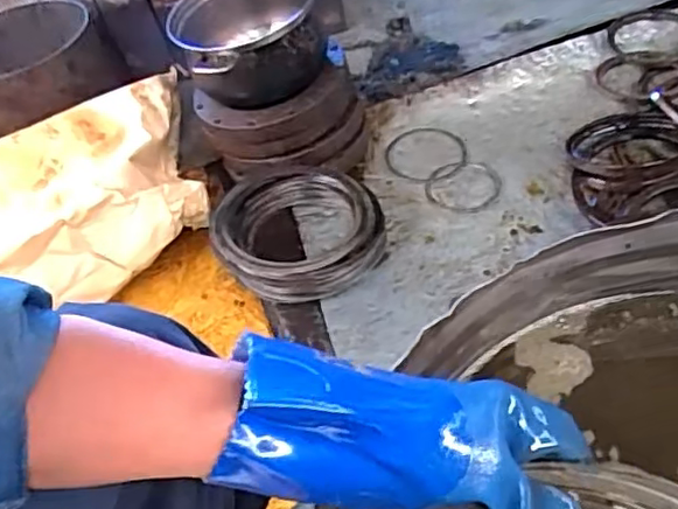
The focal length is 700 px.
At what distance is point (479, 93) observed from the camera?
1.160 m

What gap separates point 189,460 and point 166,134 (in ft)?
2.799

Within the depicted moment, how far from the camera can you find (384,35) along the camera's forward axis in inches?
54.35

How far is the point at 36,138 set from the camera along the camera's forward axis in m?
1.039

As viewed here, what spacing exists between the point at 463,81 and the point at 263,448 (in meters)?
0.955

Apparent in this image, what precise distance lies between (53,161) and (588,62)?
87.6 centimetres

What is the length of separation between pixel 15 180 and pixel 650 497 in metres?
0.902

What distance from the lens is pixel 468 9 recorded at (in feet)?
4.744

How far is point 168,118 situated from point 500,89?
1.800ft

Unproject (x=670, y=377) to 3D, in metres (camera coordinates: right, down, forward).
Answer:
(0.252, 0.094, 0.525)

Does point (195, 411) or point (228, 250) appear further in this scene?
point (228, 250)

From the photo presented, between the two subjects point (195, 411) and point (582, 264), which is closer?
point (195, 411)

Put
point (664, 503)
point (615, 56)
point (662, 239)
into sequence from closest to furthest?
point (664, 503) → point (662, 239) → point (615, 56)

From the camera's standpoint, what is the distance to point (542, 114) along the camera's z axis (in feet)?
3.755

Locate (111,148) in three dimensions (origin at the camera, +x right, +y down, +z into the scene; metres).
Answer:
(-0.328, -0.153, 1.023)

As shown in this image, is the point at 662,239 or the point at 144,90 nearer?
the point at 662,239

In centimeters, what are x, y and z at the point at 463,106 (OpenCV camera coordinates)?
(20.9, -24.7, 115.7)

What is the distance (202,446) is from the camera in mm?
340

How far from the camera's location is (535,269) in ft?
1.602

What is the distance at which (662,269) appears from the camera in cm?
52.3

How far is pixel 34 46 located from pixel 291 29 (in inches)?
21.94

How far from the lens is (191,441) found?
338mm

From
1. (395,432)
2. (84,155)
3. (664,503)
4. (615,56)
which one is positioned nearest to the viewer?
(395,432)
